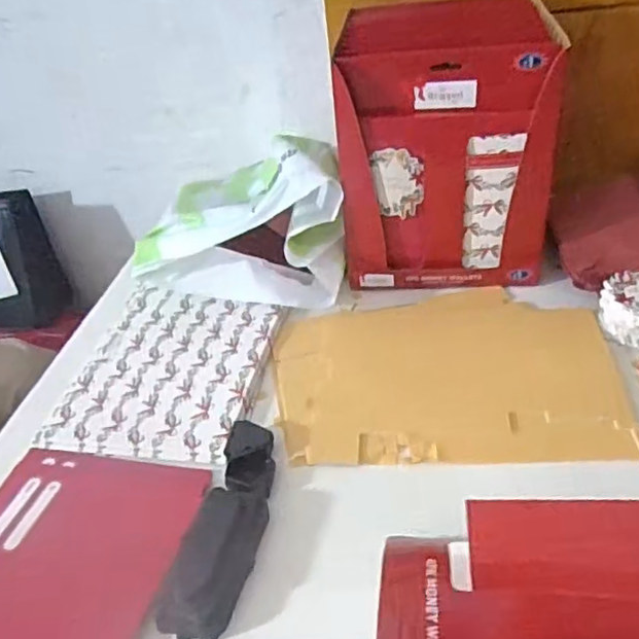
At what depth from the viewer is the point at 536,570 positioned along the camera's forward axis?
37.6 cm

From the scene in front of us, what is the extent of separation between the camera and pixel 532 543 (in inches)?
15.32

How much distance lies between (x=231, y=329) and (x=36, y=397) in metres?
0.200

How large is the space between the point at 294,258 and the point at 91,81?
1.509ft

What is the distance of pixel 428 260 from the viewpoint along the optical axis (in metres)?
0.691

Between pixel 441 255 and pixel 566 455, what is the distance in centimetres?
26.3

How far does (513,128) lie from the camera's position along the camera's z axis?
1.952 ft

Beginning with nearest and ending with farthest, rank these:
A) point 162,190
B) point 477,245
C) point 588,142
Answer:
point 477,245, point 588,142, point 162,190

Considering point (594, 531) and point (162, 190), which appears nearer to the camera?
point (594, 531)

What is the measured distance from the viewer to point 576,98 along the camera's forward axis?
2.767 ft

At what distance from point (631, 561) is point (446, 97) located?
415mm

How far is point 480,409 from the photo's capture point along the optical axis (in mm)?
544

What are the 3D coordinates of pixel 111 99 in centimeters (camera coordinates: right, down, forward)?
(-29.0, -30.7, 90.2)

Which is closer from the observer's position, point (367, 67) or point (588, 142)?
point (367, 67)

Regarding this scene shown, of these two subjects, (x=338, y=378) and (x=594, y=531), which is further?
(x=338, y=378)

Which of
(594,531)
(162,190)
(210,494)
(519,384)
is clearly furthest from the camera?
(162,190)

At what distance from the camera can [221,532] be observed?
451 mm

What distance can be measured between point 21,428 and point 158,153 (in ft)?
1.567

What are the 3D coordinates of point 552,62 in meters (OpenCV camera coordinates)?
(0.199, -0.220, 0.557)

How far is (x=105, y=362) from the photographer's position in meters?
0.649

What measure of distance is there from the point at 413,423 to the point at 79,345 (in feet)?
1.213

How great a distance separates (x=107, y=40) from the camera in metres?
0.854

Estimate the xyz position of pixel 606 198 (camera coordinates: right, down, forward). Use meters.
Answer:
(0.324, -0.137, 0.733)
